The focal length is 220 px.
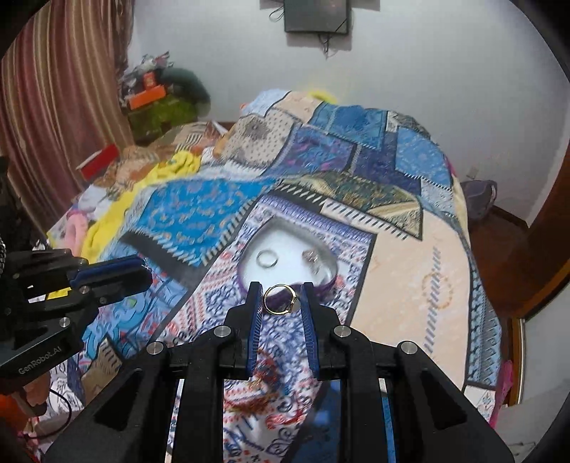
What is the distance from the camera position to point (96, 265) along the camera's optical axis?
10.9 cm

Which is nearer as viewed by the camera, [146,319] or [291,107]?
[146,319]

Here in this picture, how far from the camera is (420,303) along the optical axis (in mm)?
215

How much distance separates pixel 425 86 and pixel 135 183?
5.338 feet

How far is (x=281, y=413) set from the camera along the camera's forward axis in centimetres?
13.5

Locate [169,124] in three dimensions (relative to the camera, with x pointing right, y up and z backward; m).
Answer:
(-0.746, 0.766, -1.244)

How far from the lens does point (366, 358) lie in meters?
0.062

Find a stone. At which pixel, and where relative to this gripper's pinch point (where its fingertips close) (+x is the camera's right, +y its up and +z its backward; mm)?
(311, 257), offset (35, 12, -106)

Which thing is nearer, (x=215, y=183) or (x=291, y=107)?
(x=215, y=183)

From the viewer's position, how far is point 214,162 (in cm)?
65.6

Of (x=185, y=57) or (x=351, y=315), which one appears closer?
(x=351, y=315)

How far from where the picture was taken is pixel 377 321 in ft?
0.670

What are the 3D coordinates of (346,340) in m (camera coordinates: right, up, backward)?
(0.026, -0.039, -0.072)

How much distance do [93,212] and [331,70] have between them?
4.907ft

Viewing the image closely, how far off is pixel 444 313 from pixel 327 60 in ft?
4.828

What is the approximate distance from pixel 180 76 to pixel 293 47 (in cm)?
85.2

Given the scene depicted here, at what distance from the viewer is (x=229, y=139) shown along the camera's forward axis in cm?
68.0

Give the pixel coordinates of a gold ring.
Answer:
(281, 299)

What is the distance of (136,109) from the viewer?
1170 mm
